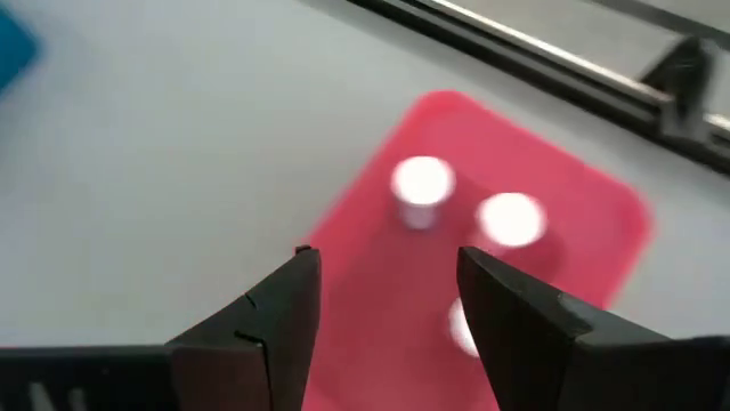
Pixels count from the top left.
The left/right gap between the gripper fingers and the white cap at x=510, y=216 measures 6.1 centimeters to the right.
The left/right gap between the gripper fingers and the blue bin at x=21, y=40 measures 31.2 centimeters to the left.
The forward distance from the fingertips along the approach axis to the white cap at x=510, y=216 is 7.3 centimeters.
